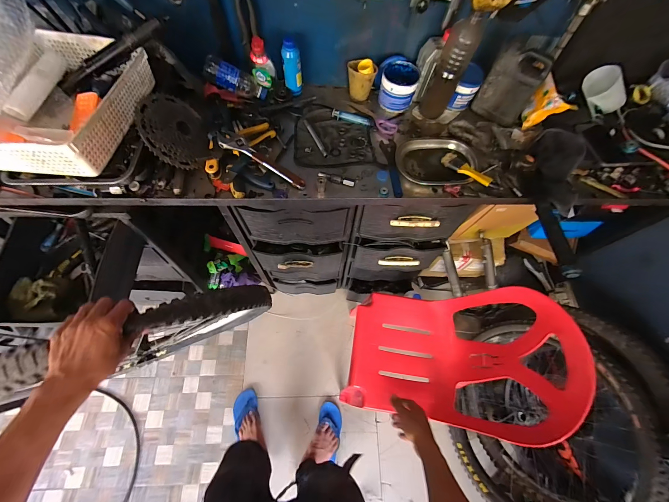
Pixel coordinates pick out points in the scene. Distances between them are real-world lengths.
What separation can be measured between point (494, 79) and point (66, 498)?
2.061 meters

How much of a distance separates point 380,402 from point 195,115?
979mm

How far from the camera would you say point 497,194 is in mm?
728

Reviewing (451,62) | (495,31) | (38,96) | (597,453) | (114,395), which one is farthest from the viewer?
(114,395)

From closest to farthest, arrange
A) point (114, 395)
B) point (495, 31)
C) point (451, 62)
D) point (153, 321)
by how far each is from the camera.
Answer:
point (153, 321)
point (451, 62)
point (495, 31)
point (114, 395)

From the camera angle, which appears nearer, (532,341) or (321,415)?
(532,341)

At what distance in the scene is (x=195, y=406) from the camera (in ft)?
4.094

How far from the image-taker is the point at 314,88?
0.873 metres

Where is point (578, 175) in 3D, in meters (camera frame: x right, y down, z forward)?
(0.661, -0.204, 0.773)

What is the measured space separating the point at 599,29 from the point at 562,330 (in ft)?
2.513

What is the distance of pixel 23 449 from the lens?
32.1cm

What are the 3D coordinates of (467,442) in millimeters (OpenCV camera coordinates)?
(539, 776, 1158)

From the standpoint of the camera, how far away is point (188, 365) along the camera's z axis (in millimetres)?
1308

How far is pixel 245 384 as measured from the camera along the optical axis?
4.253 ft

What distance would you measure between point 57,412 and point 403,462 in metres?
1.219

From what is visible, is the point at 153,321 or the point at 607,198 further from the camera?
the point at 607,198

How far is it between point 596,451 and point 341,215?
4.094ft

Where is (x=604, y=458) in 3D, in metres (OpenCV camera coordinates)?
(0.942, 0.721, 0.995)

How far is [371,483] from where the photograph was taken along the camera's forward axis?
116.2 centimetres

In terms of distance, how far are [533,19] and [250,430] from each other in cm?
162.6

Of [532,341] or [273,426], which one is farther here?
[273,426]

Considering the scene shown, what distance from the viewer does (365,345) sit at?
1000 millimetres

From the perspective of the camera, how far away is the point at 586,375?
61.5 cm
